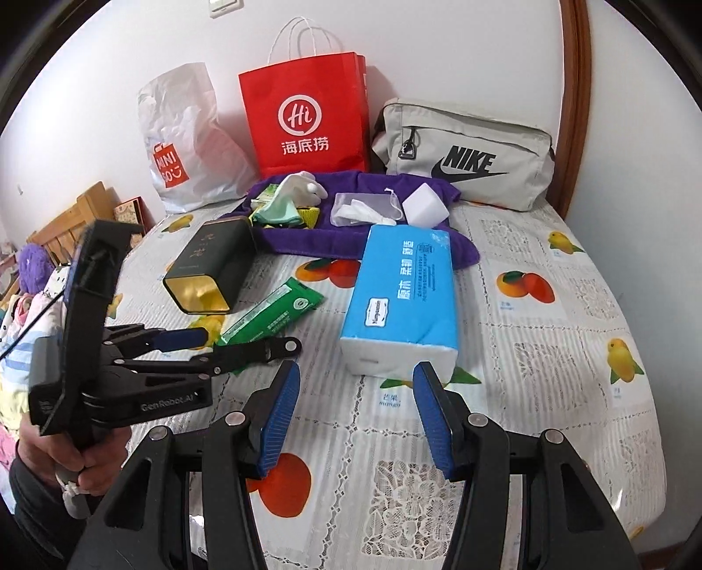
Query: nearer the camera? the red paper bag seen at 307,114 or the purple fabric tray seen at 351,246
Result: the purple fabric tray
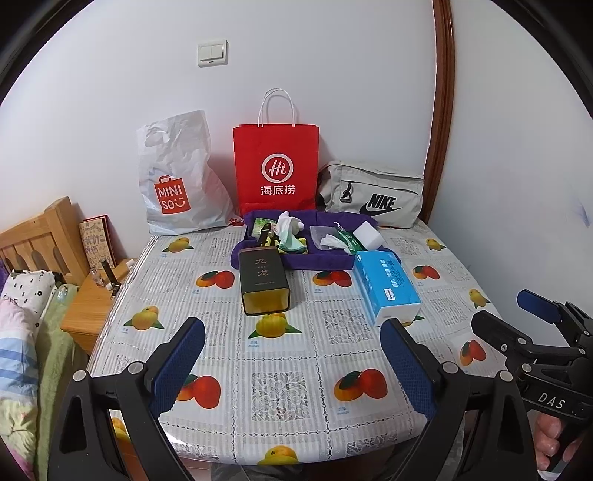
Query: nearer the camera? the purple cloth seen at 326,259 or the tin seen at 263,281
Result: the tin
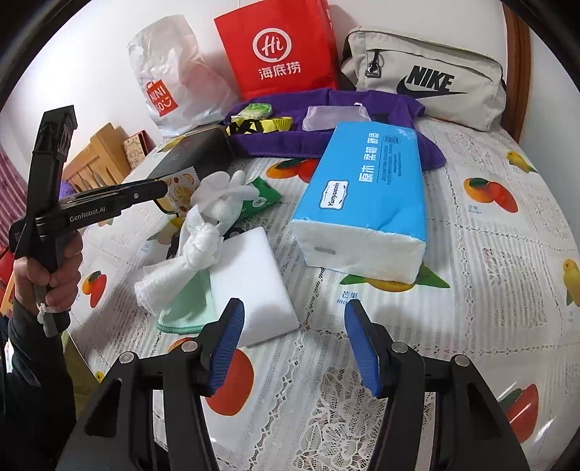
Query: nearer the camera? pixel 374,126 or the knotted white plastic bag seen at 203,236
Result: the knotted white plastic bag seen at 203,236
